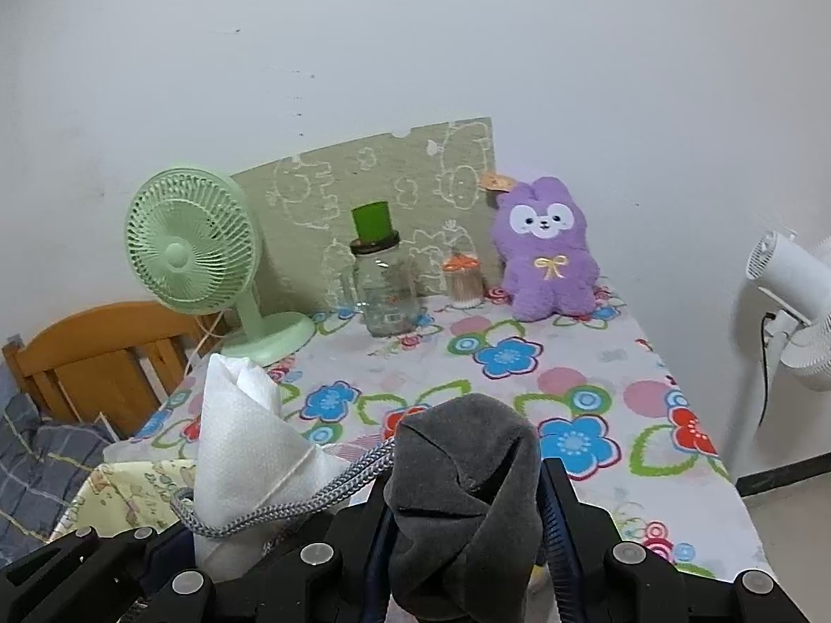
[request] If this photo were flipped left to right, would the green fan appear to the right or left of the purple plush?
[reply] Right
[request] Suppose the picture is shown in a mirror. Does the green fan then appear on the right?
[reply] Yes
[request] If I'm setting the grey cloth at [460, 493] down, will it need more room than the purple plush?
[reply] No
[request] Would it be wrong to call the purple plush the smaller one compared with the grey cloth at [460, 493]?
[reply] Yes
